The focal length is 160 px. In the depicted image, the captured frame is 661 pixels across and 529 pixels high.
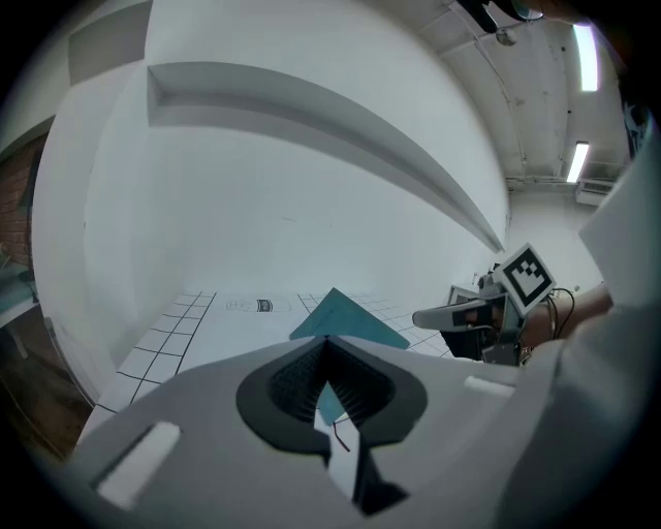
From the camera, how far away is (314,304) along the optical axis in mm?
536

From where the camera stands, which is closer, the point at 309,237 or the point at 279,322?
the point at 279,322

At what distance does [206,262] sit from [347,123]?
2.433 feet

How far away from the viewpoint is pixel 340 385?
8.2 cm

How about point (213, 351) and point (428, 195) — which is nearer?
point (213, 351)

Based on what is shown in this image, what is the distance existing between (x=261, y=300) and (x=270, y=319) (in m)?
0.12

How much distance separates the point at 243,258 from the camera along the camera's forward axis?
491 mm

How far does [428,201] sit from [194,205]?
3.847ft

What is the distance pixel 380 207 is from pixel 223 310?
741mm

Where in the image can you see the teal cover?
(345, 318)

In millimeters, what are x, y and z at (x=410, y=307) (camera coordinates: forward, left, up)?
(984, -562, -309)

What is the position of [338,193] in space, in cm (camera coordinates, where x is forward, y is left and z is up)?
(59.2, -3.6, 27.6)

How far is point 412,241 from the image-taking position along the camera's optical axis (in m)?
0.85

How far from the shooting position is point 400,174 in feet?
2.34

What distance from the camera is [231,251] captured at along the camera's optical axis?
470 millimetres

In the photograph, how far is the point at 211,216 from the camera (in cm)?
41.8

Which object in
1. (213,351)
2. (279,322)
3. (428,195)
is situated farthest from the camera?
(428,195)

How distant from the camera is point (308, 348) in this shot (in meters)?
0.08
